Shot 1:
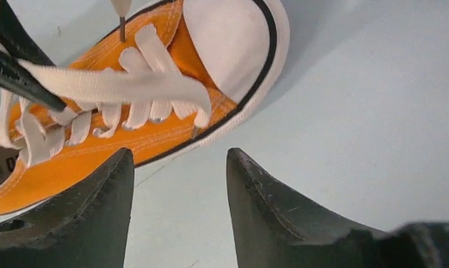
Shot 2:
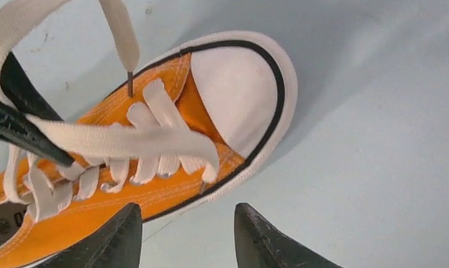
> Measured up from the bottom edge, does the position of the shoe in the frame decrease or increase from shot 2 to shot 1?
increase
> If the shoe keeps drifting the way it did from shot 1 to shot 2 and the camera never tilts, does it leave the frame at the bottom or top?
bottom
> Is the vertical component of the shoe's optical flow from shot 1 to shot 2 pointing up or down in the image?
down
